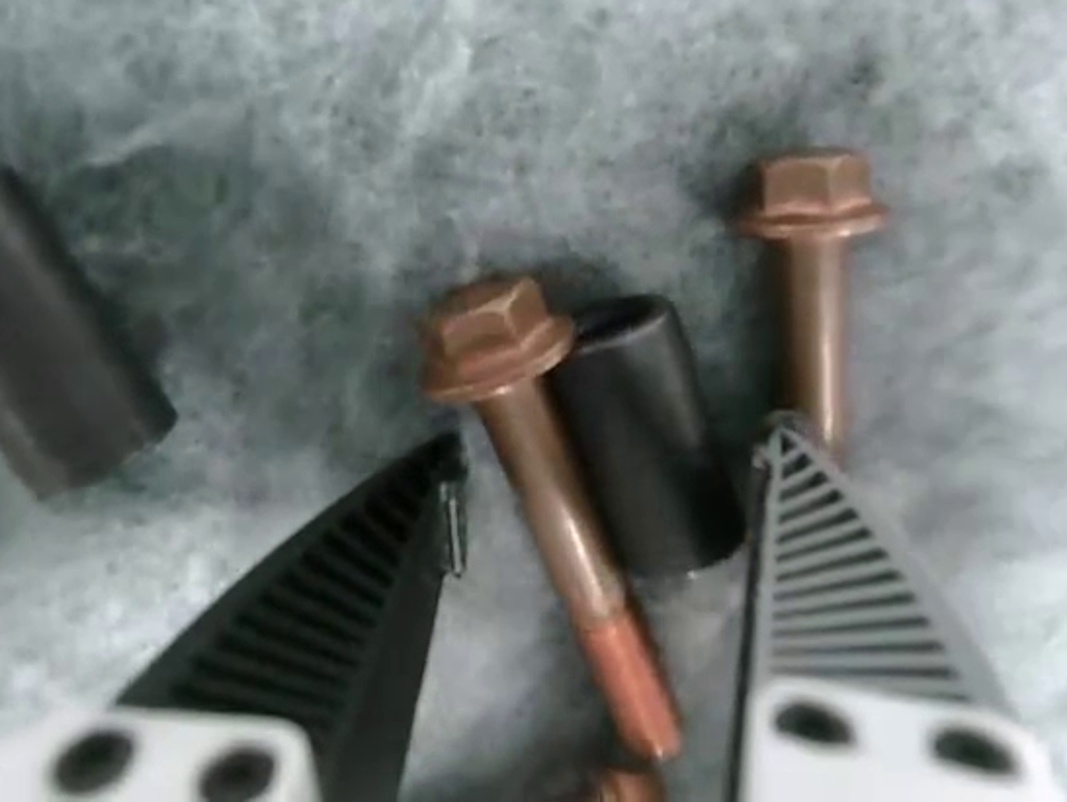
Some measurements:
A gripper closing on the loose sleeve needs an opening of about 0.7 inches.
The longest visible dimension of the loose sleeve is 1.5 inches.
A string stretched from the loose sleeve near (653, 431) to the bolt near (546, 490) would measure 0.6 inches.
The picture puts the loose sleeve at a depth of 4.5 inches.
